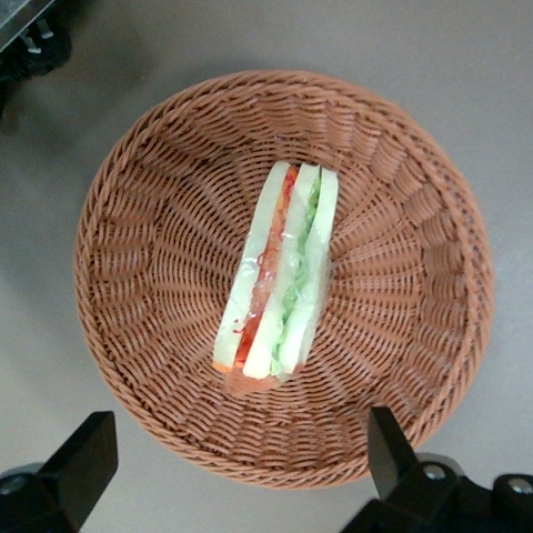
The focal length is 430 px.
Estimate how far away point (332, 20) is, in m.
0.306
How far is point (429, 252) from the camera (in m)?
0.303
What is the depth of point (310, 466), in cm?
31.9
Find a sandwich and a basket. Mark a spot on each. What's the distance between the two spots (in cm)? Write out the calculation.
Sandwich: pixel (277, 273), depth ≈ 25.0 cm
Basket: pixel (410, 278), depth ≈ 31.7 cm
Difference in the image plane ≈ 9.4 cm
Depth difference = 31.7 − 25.0 = 6.7 cm
Total distance = √(difference in the image plane² + depth difference²) = √(9.4² + 6.7²) = 11.5 cm
